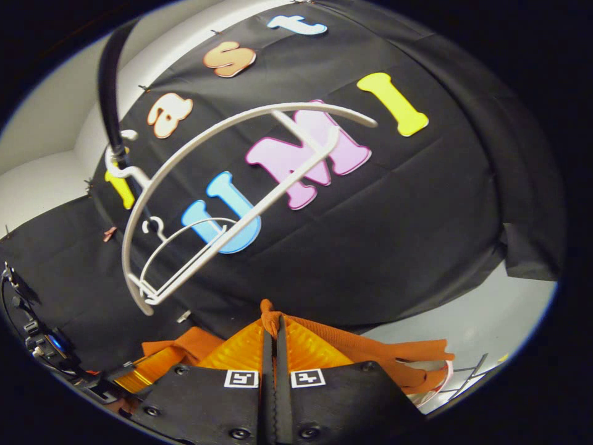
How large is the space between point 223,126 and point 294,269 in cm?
69.6

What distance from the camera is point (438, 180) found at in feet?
1.996

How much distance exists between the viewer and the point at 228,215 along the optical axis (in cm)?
70.5

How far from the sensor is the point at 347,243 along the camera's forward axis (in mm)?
715

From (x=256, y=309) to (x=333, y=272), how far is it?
0.453 meters

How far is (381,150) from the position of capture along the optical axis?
59.3 cm

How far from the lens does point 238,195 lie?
2.227 feet

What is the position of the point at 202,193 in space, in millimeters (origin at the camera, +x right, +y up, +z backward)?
(-354, 130, -683)

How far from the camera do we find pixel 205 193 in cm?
68.3

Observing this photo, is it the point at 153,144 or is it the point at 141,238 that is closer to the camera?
the point at 153,144

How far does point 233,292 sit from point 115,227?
2.586ft

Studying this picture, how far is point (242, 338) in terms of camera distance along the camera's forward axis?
96 millimetres

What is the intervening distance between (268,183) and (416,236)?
61.6 centimetres

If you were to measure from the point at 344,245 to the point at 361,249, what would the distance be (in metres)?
0.071

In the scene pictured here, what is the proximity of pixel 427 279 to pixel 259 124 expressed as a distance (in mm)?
1027

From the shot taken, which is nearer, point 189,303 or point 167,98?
point 167,98

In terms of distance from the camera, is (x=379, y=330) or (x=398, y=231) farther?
(x=379, y=330)

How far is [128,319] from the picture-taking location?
0.813 metres

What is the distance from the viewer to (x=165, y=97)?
55.3cm

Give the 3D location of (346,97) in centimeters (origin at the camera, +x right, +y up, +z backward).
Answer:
(18.9, 48.4, -54.0)

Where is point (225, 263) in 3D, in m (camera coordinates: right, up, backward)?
(-0.299, -0.200, -0.788)
